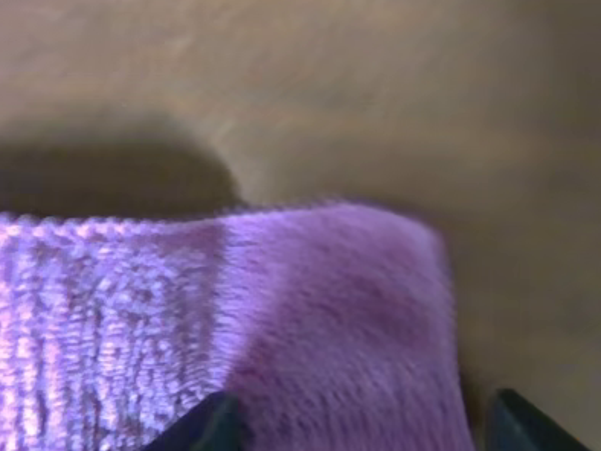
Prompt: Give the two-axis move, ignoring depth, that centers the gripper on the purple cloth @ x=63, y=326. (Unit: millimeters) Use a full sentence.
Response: Aiming the tool tip at the purple cloth without moving forward requires 55 millimeters left and 18 millimeters up.

